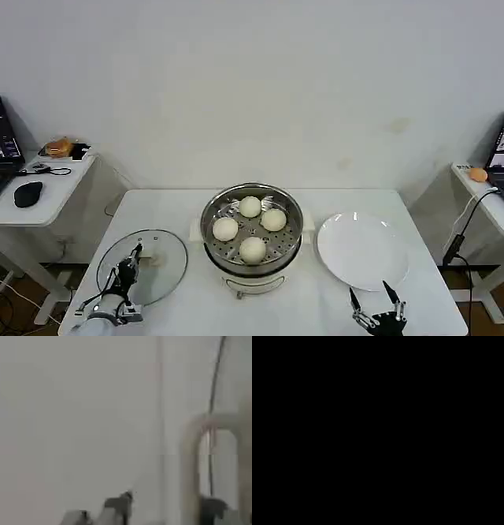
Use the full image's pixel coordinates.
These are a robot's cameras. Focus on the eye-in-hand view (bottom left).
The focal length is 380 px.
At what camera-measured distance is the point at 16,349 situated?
54.2cm

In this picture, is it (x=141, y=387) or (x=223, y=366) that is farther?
(x=141, y=387)

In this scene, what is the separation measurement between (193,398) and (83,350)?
0.209 meters

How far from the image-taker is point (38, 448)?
22.33 inches

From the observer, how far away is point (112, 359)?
21.70 inches

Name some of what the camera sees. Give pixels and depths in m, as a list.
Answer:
- handle (221,466): 0.322 m

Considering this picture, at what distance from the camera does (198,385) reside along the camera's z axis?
0.394 m

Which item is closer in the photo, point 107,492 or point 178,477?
point 178,477

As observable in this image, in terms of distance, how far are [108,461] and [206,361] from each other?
0.850ft

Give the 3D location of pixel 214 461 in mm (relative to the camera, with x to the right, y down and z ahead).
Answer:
(80, 27, 338)

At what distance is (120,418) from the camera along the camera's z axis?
56.5 centimetres

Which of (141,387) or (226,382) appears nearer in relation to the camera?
(226,382)

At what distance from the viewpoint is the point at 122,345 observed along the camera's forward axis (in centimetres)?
54.9

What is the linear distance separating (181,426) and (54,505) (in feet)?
0.793

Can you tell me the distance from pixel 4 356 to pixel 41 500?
0.217 m

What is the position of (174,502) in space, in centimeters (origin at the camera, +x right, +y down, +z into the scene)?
(6.8, 9.9, 52.9)

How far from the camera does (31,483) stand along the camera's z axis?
1.888 ft

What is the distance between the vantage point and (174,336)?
47.3cm
